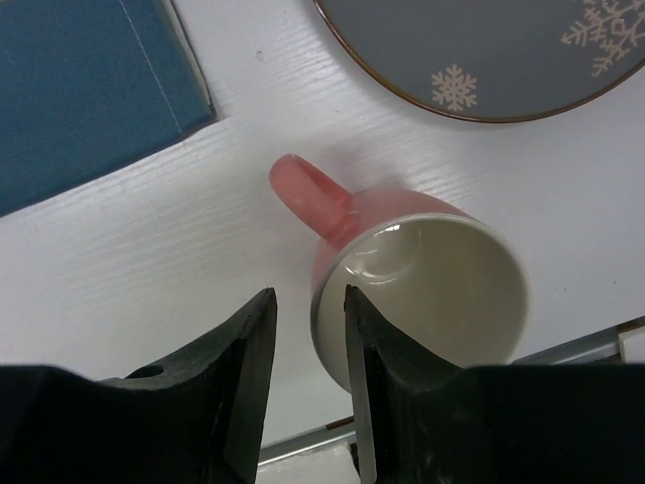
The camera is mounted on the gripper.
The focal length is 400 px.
gripper pushed 8 cm where it points... still short of the grey reindeer plate at (494,61)? Answer: Yep.
Side of the grey reindeer plate at (494,61) with respect to the end effector: left or right? Answer: Right.
For the pink mug at (439,274), what's the left/right correction for the gripper? Measure in cm. Answer: Right by 6.7 cm.
How far forward is the pink mug at (439,274), measured from the fingertips along where the gripper points? Measure in cm. Answer: Roughly 4.4 cm.
